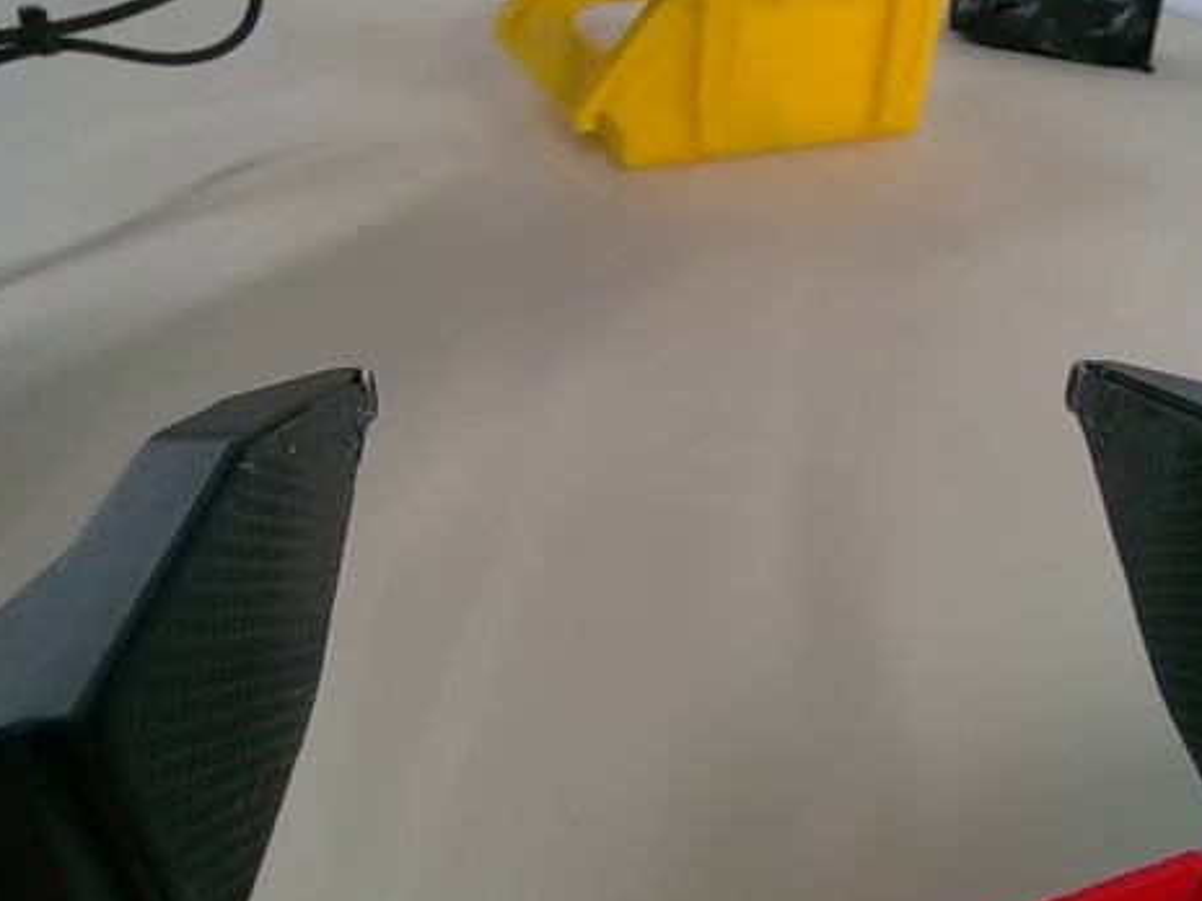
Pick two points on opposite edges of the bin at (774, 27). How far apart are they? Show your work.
Real span ~ 18.2 cm
Opposite edges: (520, 60), (944, 6)
Span in the image = sqrt((944 - 520)**2 + (60 - 6)**2) = 427 px
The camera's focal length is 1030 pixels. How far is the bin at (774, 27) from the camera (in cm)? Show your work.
Distance from the camera = focal length * real span / span in the image = 1030 * 18.2 / 427 = 43.9 cm
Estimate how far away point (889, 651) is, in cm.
21.6
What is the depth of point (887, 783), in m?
0.189
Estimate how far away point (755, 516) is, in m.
0.249
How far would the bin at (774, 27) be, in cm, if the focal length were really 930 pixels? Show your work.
Distance from the camera = focal length * real span / span in the image = 930 * 18.2 / 427 = 39.6 cm
